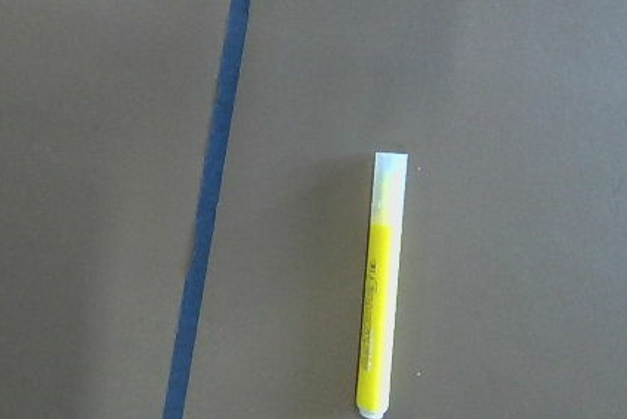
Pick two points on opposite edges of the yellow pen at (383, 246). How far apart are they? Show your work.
True size ≈ 13.3 cm
Edges: (371, 417), (391, 153)
Size in pixels = sqrt((391 - 371)^2 + (417 - 153)^2) = 265 px
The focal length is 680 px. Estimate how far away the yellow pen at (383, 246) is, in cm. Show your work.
Depth = focal length * true size / size in pixels = 680 * 13.3 / 265 = 34.1 cm
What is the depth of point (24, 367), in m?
0.346
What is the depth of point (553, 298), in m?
0.350
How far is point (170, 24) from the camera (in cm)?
33.9
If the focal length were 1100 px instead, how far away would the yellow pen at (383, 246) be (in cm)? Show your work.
Depth = focal length * true size / size in pixels = 1100 * 13.3 / 265 = 55.2 cm
